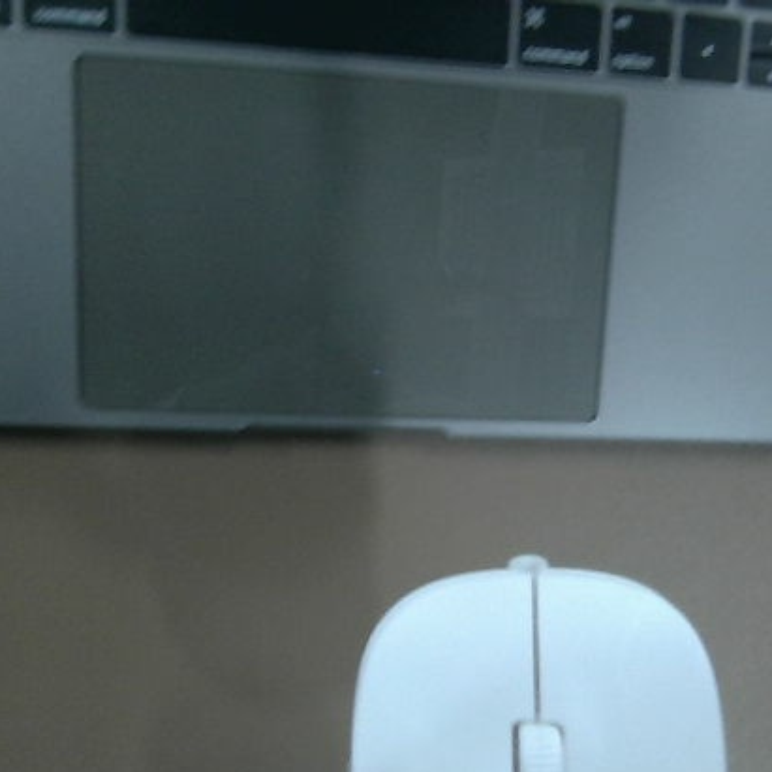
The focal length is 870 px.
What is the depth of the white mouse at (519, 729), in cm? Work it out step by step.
True size ≈ 5.7 cm
Edge pixels: (354, 729), (722, 729)
Apparent size = 722 - 354 = 368 px
Distance from the camera = focal length × true size / apparent size = 870 × 5.7 / 368 = 13.5 cm
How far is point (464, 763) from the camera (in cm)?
13.6
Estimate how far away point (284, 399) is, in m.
0.234
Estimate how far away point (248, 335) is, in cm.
22.9
